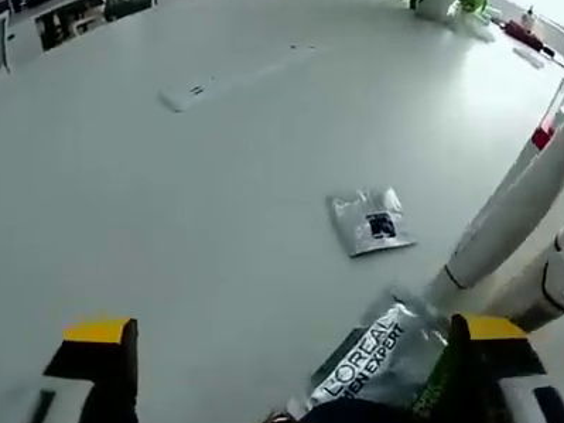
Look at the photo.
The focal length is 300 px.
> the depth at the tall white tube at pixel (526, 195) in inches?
Roughly 4.0in.
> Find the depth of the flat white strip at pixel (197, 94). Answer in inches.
Roughly 13.7in.
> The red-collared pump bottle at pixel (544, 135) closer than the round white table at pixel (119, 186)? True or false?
True.
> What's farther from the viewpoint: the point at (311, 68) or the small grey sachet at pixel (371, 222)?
The point at (311, 68).
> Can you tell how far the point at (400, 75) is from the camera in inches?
Roughly 16.1in.
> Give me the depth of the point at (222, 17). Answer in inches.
Roughly 22.2in.
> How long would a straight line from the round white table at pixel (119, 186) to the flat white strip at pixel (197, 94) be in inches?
Roughly 6.5in.
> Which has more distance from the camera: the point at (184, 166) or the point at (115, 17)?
The point at (115, 17).
